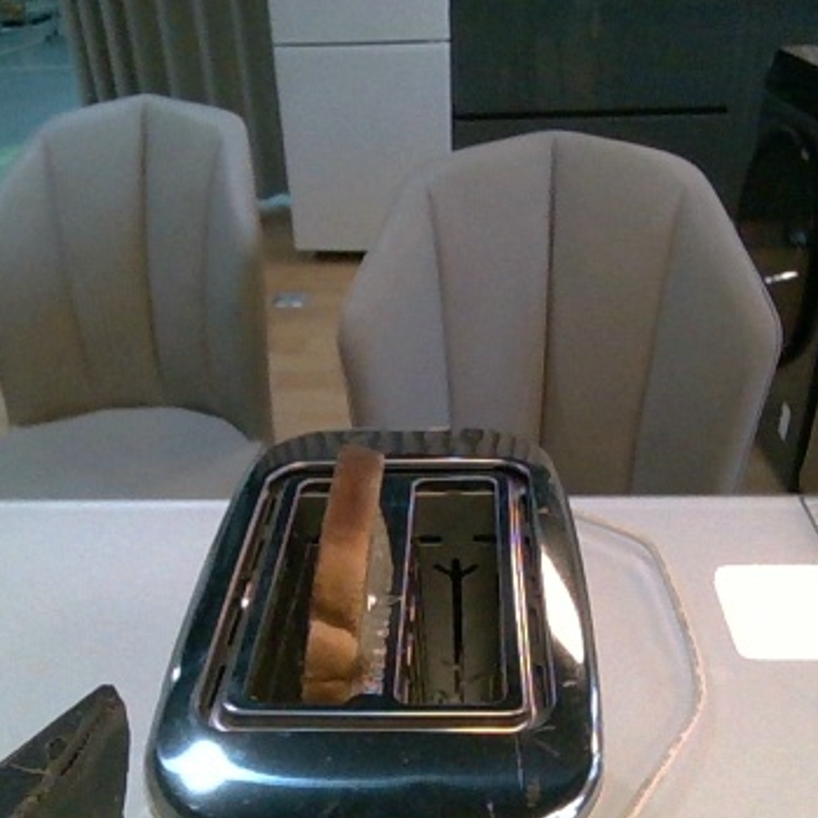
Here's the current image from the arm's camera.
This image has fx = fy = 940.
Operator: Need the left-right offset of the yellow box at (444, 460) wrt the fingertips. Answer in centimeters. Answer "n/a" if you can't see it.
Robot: n/a
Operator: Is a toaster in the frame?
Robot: yes
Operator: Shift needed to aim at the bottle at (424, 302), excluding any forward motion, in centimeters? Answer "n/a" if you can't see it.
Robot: n/a
